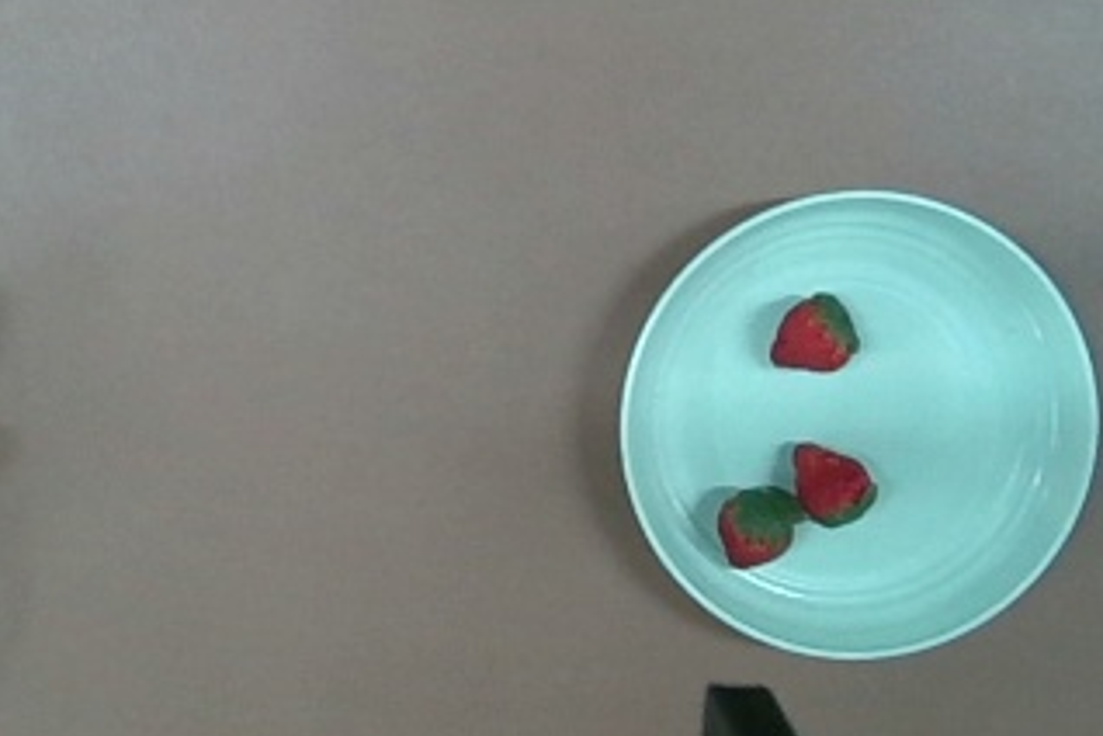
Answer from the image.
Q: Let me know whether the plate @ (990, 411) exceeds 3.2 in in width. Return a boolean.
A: true
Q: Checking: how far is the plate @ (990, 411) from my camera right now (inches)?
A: 22.7 in
